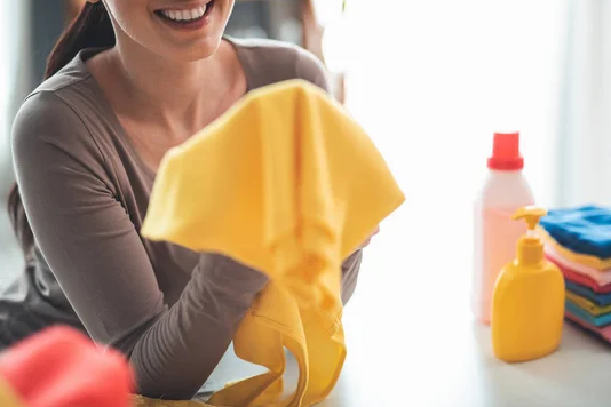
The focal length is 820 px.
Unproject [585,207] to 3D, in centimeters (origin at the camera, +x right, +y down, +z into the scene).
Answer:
(38, 1, 110)

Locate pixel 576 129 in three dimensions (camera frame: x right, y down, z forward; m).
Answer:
(0.76, -0.21, 2.28)

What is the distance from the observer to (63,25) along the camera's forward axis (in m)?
2.57

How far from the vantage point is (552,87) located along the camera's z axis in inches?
89.9

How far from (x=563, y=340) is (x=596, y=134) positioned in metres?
1.42

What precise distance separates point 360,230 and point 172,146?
477mm

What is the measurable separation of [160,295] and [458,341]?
36cm

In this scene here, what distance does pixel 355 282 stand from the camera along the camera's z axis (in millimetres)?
1024

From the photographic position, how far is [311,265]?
2.00 feet

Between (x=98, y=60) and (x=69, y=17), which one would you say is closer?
(x=98, y=60)

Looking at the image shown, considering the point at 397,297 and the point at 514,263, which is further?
the point at 397,297

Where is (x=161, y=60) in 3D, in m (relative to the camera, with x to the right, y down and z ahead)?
(-0.19, -0.19, 1.07)

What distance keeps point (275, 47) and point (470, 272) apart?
1.42 feet

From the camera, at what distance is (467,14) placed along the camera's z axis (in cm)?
224

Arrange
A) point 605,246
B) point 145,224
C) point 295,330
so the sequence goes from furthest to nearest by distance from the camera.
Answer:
1. point 605,246
2. point 295,330
3. point 145,224

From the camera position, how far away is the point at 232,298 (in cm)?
82

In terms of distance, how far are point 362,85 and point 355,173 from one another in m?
1.73

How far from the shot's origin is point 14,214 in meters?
1.18

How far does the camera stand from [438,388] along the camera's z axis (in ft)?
2.92

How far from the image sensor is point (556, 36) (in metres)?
2.25

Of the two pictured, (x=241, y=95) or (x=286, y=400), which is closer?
(x=286, y=400)

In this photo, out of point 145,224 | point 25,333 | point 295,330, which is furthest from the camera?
point 25,333

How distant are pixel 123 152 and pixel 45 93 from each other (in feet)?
0.38
